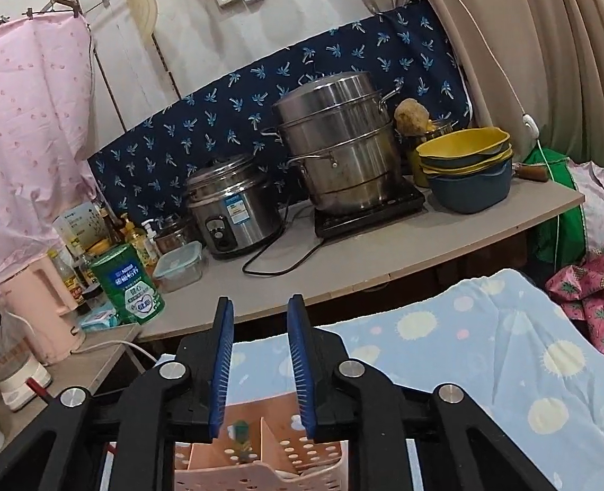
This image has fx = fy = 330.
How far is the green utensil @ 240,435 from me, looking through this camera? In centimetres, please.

The depth is 25.7cm.

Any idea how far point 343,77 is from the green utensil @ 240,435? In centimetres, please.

It comes to 70.1cm.

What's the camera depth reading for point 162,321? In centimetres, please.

Estimated at 70.7cm.

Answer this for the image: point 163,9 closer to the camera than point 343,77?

no

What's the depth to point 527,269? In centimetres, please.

Looks like 70.4cm.

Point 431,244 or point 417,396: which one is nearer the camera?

Should be point 417,396.

